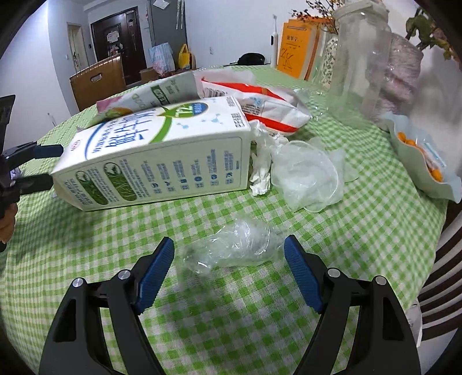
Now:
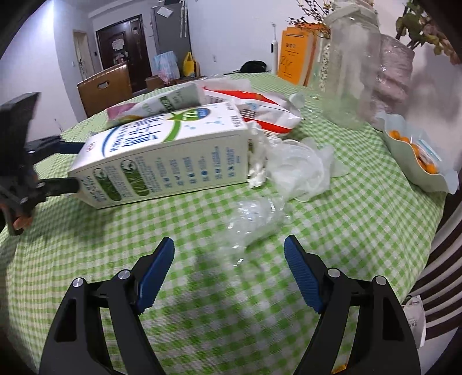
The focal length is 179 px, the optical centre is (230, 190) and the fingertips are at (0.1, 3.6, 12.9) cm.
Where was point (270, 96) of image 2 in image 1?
[277, 91]
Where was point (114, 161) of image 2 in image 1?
[96, 163]
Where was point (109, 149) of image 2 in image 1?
[91, 149]
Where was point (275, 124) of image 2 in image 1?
[280, 122]
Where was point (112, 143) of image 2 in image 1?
[95, 143]
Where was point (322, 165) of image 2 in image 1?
[336, 172]
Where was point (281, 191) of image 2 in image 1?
[289, 199]
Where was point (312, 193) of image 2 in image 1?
[324, 203]
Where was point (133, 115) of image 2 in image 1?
[121, 107]
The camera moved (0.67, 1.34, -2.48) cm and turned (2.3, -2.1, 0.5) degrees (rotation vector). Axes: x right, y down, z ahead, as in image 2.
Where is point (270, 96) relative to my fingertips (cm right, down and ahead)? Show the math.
In image 1: (277, 91)
Lens distortion: noticeable, but triangulation still works here
Without the rotation = (277, 91) rotated by (-2.3, 2.1, -0.5) degrees = (282, 99)
Parallax in x = 282 - 270 = 12 px
Pixels from centre = 282 - 230 = 52 px
Depth = (focal length × move right - pixels from centre × move ahead) / parallax = (179 × 0.67 - 52 × (-2.48)) / 12 = (119.93 - (-128.96)) / 12 = 248.89 / 12 = 20.7 cm
Right of the camera ≈ 5.4 cm
Down from the camera ≈ -12.3 cm
Offset = (right, down, depth) - fingertips = (5.4, -12.3, 20.7) - (0.1, 3.6, 12.9) = (5.3, -15.9, 7.8) cm
Between the fingers? no
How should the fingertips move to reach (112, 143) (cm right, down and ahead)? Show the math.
In image 1: (95, 143)
Lens distortion: too large to triangulate
Estimated depth ≈ 15.3 cm
Right of the camera ≈ -12.5 cm
Down from the camera ≈ -5.0 cm
Offset = (right, down, depth) - fingertips = (-12.5, -5.0, 15.3) - (0.1, 3.6, 12.9) = (-12.6, -8.6, 2.4) cm
Between the fingers? no
